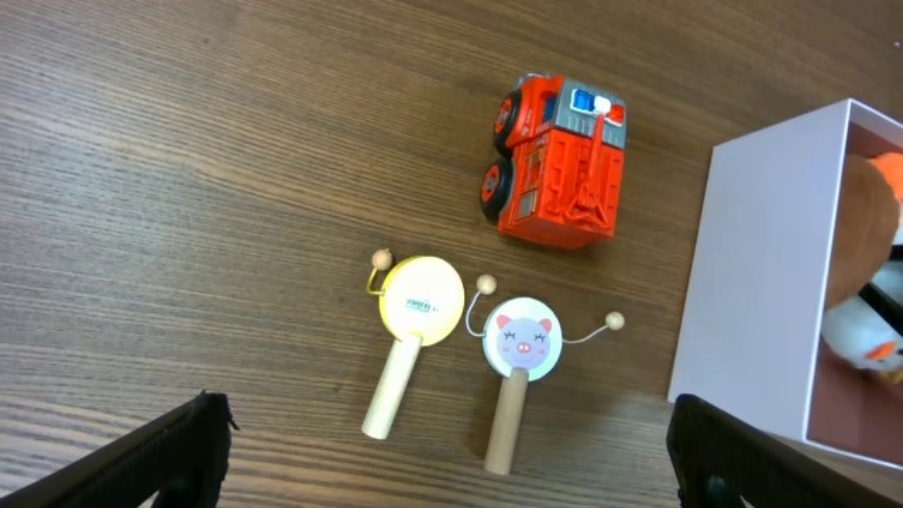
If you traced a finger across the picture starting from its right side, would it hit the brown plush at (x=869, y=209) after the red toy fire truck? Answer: no
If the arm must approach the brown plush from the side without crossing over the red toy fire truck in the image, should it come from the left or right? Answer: right
